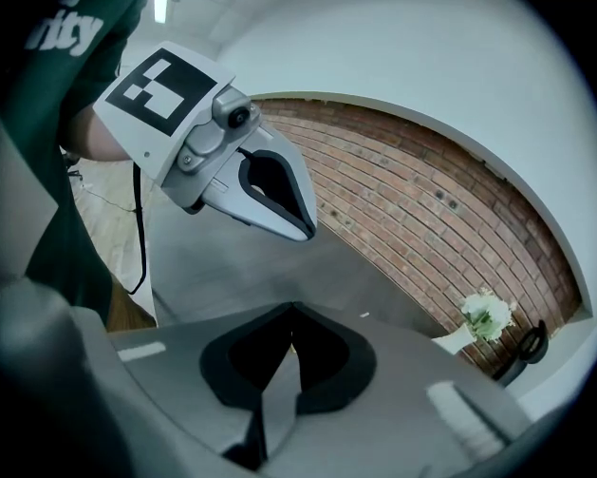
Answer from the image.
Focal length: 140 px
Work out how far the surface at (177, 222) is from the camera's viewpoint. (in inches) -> Looks like 15.4 inches.
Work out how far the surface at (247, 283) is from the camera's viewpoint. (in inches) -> Looks like 13.8 inches.
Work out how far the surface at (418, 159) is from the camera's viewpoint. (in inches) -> Looks like 18.8 inches.
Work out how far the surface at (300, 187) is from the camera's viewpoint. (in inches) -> Looks like 5.3 inches.
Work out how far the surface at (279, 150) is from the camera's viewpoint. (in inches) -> Looks like 4.8 inches.
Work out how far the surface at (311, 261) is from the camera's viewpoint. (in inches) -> Looks like 20.7 inches.
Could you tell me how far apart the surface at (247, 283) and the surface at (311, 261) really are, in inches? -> Around 10.0 inches.
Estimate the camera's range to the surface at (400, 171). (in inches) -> It's about 21.4 inches away.
